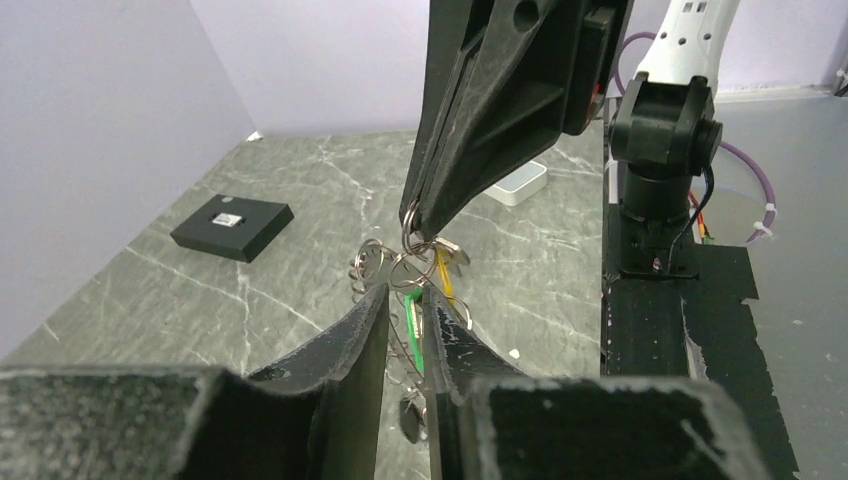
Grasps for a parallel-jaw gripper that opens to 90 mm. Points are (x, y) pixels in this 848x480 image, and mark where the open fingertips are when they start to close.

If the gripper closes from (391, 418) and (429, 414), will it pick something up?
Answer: Yes

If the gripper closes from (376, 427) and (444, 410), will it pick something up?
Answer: Yes

